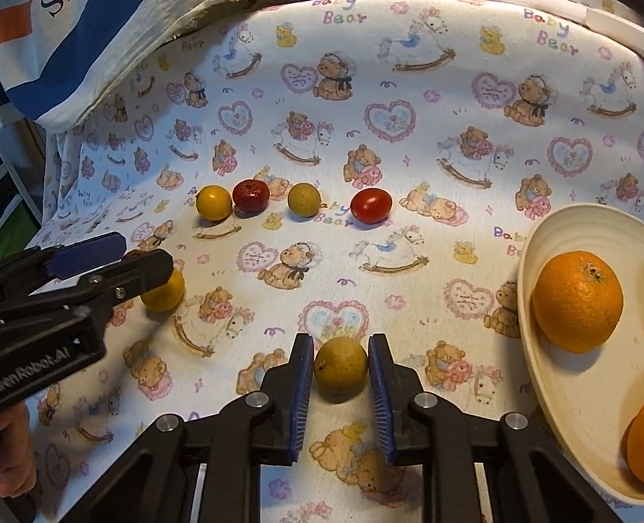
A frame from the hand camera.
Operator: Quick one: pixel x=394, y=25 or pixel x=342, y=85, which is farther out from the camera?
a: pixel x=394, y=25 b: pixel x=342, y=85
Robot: b
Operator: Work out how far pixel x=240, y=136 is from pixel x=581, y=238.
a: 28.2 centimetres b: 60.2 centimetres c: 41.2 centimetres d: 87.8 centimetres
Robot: a
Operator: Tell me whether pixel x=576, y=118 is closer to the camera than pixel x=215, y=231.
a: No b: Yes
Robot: b
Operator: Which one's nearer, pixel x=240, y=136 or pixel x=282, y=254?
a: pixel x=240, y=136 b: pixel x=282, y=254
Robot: b
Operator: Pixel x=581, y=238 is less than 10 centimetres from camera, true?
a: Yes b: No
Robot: b
